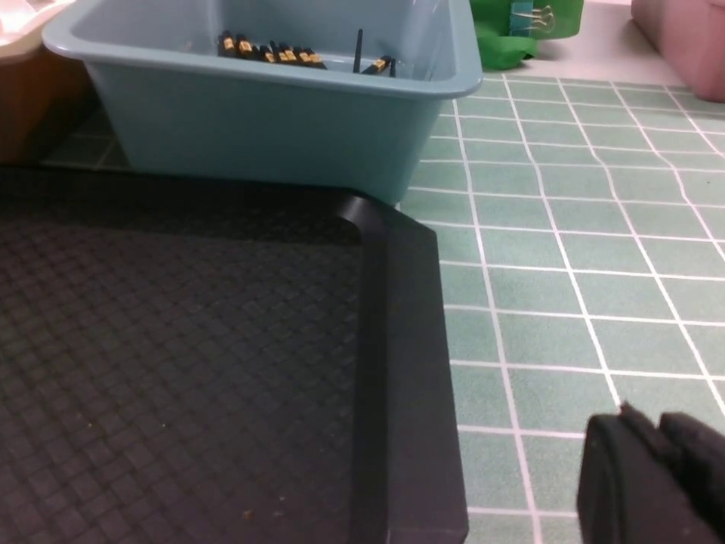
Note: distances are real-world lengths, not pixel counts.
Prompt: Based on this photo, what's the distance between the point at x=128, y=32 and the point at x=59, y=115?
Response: About 2.7 inches

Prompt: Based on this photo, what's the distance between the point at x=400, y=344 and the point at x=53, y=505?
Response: About 5.5 inches

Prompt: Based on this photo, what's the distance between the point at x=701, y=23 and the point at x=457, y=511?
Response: About 20.3 inches

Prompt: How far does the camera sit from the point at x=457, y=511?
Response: About 8.4 inches

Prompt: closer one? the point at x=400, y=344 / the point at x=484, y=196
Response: The point at x=400, y=344

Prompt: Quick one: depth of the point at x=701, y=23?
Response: About 22.2 inches

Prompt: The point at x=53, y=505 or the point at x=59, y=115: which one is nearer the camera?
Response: The point at x=53, y=505

